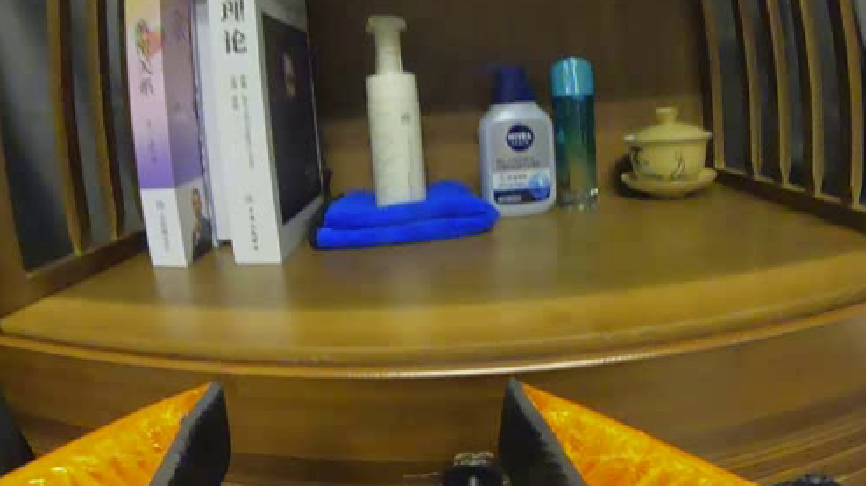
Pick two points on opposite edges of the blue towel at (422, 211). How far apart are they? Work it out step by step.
Real span ≈ 12.6 cm
Opposite edges: (321, 222), (490, 205)
Span in pixels = √((490 − 321)² + (222 − 205)²) = 170 px
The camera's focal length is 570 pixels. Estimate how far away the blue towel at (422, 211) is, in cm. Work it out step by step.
Distance from the camera = focal length × real span / span in pixels = 570 × 12.6 / 170 = 42.2 cm
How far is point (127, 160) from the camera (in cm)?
43.4
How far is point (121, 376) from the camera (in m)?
0.24
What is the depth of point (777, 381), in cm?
20.0
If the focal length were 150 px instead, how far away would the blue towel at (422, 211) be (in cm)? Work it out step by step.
Distance from the camera = focal length × real span / span in pixels = 150 × 12.6 / 170 = 11.1 cm
